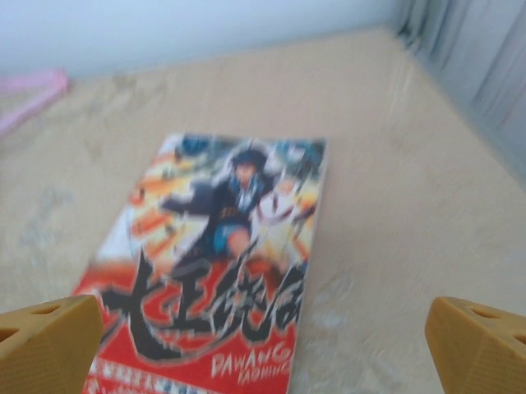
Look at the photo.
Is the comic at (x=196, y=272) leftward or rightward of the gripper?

left

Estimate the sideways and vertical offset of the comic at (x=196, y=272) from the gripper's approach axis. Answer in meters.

left by 0.050, then down by 0.075

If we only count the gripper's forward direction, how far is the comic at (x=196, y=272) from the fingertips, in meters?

0.111

